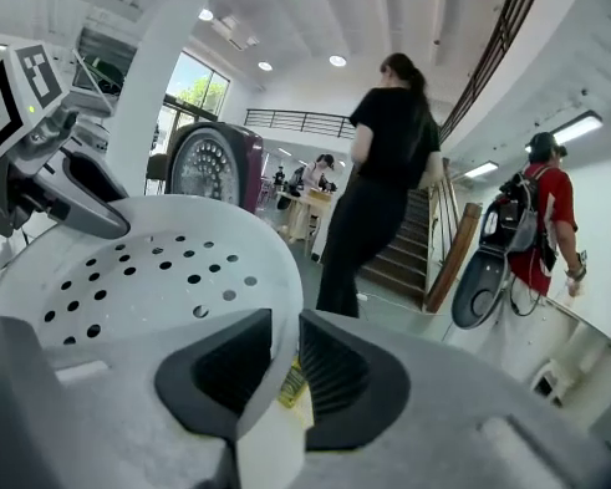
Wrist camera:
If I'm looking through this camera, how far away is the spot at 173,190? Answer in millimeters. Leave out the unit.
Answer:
338
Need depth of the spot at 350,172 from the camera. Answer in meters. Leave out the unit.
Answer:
2.094
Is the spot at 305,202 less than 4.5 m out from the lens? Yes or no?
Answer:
yes
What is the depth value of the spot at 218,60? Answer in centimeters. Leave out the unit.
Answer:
383.2
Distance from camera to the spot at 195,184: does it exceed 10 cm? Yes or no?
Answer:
yes
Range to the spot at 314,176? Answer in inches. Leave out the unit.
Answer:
102.2
